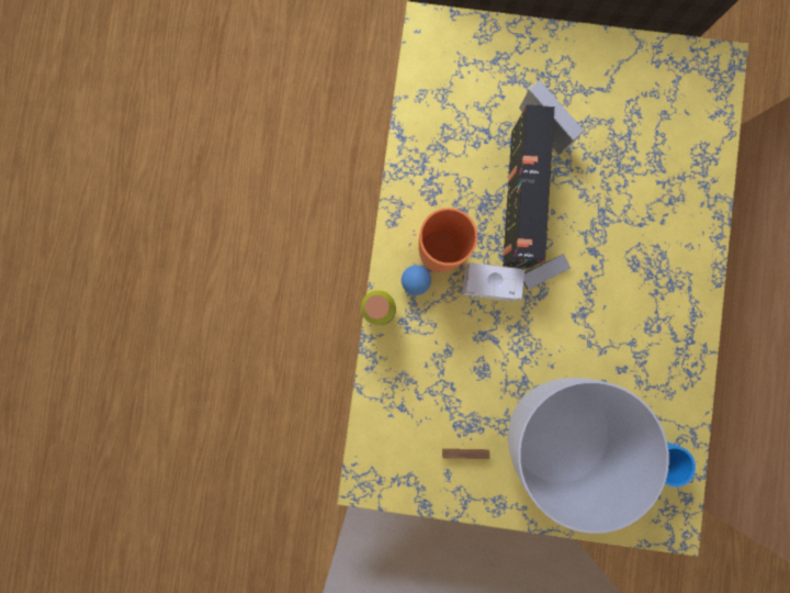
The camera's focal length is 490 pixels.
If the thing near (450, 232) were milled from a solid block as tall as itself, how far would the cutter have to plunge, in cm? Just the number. 11.4
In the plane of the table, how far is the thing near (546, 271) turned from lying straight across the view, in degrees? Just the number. 27
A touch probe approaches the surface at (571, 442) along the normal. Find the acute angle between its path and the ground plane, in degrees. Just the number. 90
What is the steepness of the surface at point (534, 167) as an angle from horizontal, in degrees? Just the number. 0
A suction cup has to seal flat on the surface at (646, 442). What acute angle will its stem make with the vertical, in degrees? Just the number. 86
